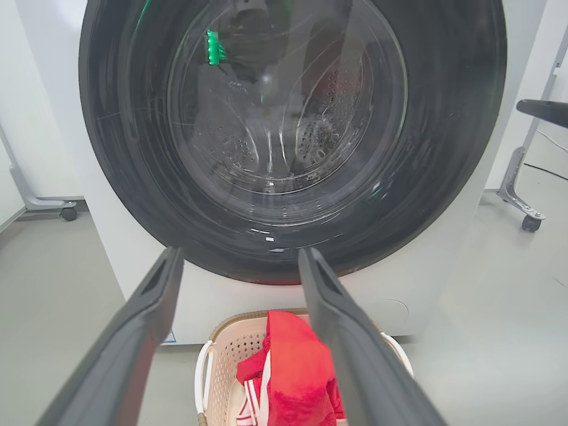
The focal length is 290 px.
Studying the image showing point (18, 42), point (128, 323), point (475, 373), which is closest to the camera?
point (128, 323)

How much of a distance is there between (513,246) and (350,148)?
825 mm

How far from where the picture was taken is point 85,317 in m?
0.62

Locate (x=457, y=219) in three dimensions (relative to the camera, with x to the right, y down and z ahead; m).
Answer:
(0.261, 0.011, 0.465)

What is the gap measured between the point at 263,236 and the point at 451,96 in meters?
0.28

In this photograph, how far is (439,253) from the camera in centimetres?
49.7

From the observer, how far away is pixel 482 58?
1.040 feet

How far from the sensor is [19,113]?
0.86 meters

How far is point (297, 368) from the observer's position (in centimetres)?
39.0

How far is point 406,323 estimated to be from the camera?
579 mm

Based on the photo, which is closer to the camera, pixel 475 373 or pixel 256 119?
pixel 256 119

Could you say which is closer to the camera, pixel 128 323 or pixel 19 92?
pixel 128 323

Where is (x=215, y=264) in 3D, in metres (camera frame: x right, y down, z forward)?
(-0.101, 0.077, 0.413)

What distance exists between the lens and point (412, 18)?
1.024 feet

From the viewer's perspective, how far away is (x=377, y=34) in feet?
1.14

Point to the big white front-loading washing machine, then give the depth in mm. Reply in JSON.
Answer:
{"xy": [401, 290], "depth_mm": 529}

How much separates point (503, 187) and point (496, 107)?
0.96 metres

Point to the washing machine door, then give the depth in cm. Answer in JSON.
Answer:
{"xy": [290, 131], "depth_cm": 40.9}

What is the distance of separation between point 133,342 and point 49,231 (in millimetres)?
1216
